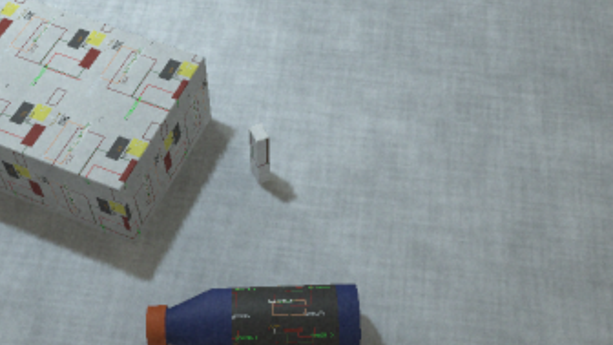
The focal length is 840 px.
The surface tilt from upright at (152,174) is 0°.
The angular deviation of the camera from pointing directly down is 34°.
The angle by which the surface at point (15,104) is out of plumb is 90°.
